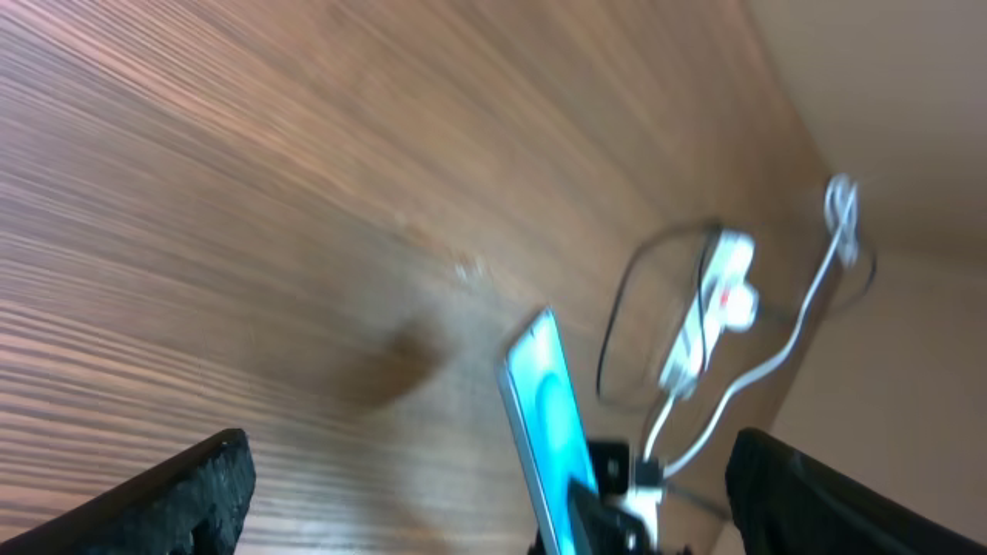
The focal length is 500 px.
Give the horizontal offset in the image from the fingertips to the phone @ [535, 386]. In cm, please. About 2.2 centimeters to the right.
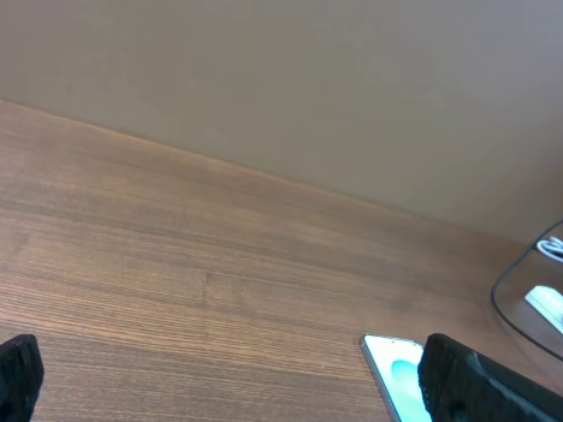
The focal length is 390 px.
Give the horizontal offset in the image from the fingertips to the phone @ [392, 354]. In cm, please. About 15.0 centimeters to the right.
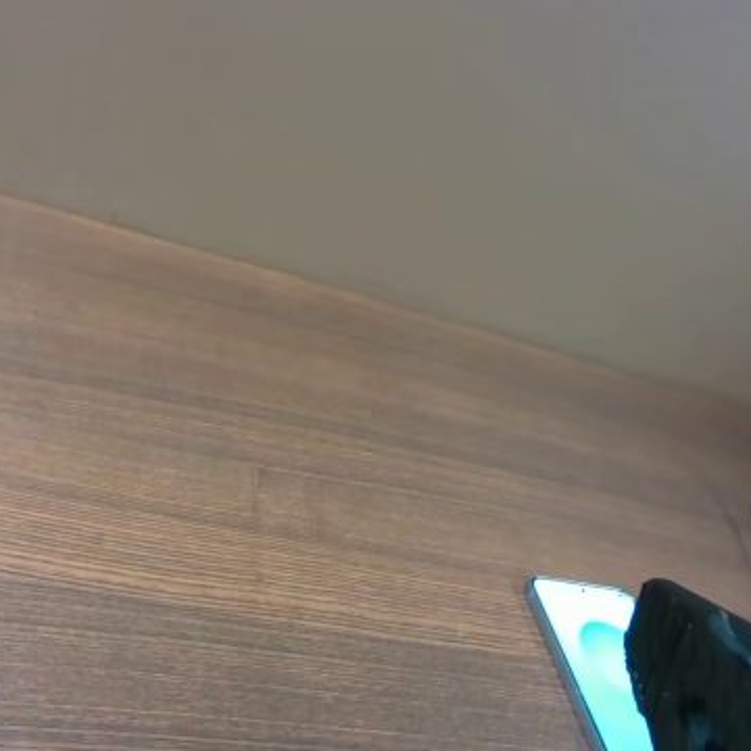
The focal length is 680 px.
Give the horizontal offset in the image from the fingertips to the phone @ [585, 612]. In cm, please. About 15.2 centimeters to the right.
